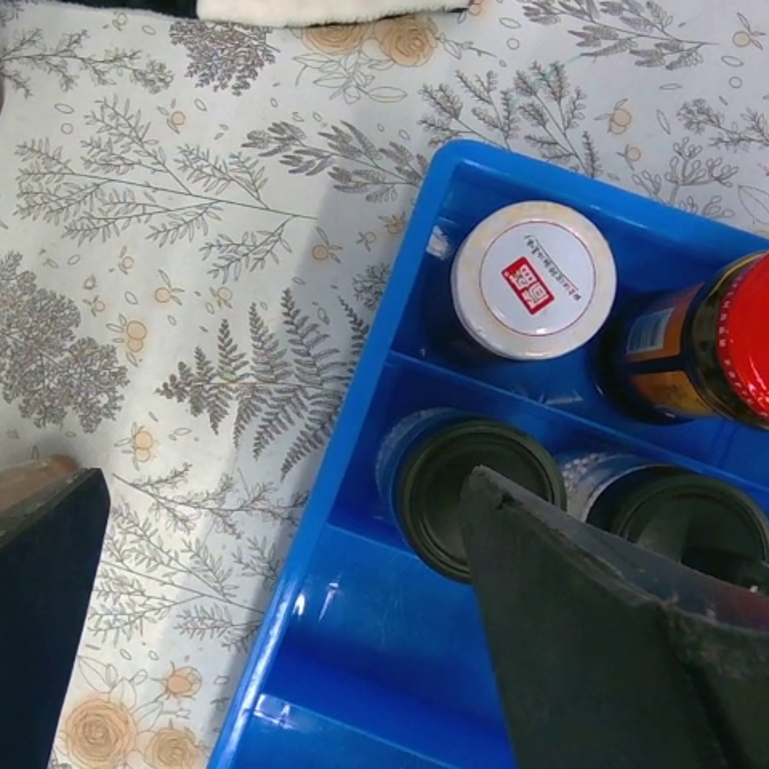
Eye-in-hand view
[request] Width across the white-lidded jar, please. Answer in millimetres.
[reply] 62 millimetres
[request] Which sits further from the lens, the white-lidded jar or the blue tray?
[reply] The blue tray
